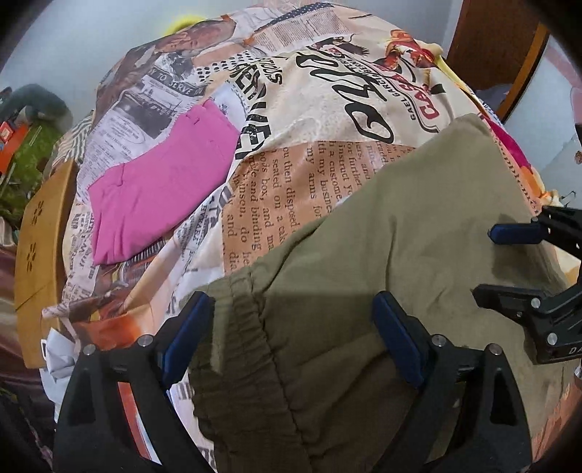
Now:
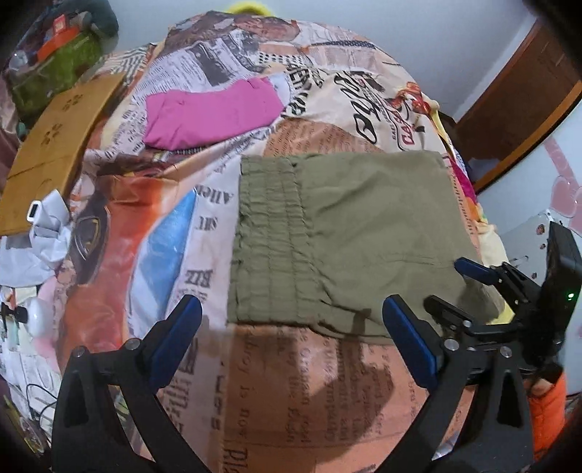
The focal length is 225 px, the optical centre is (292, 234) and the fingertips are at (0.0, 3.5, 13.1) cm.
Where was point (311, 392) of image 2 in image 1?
out of view
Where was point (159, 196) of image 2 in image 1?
[137, 328]
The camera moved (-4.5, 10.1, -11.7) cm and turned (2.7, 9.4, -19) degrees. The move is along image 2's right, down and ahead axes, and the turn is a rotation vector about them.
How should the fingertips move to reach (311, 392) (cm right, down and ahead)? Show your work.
In image 1: out of view, so can't triangulate
Depth by eye ≈ 12.0 cm
Right of the camera ≈ 1.3 cm
Down from the camera ≈ 10.4 cm
From the fingertips = (right, down, depth) − fingertips = (1.3, 10.4, 12.0) − (0.0, 3.5, 13.1) = (1.3, 6.9, -1.1) cm
Between the fingers? no
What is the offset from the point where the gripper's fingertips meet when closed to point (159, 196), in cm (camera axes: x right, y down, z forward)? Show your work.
In image 1: (137, 328)
Lens distortion: too large to triangulate
Depth by eye ≈ 27.2 cm
Right of the camera ≈ -18.6 cm
Down from the camera ≈ -5.3 cm
From the fingertips = (right, down, depth) − fingertips = (-18.6, -5.3, 27.2) − (0.0, 3.5, 13.1) = (-18.6, -8.8, 14.1) cm
Between the fingers? no
